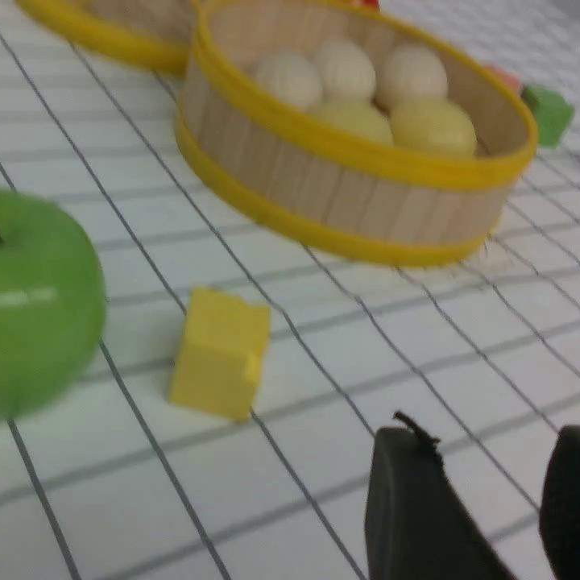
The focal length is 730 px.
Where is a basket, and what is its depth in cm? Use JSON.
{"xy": [382, 204], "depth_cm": 37.8}
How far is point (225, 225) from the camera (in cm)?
39.9
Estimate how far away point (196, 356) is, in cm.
27.9
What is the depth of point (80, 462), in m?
0.265
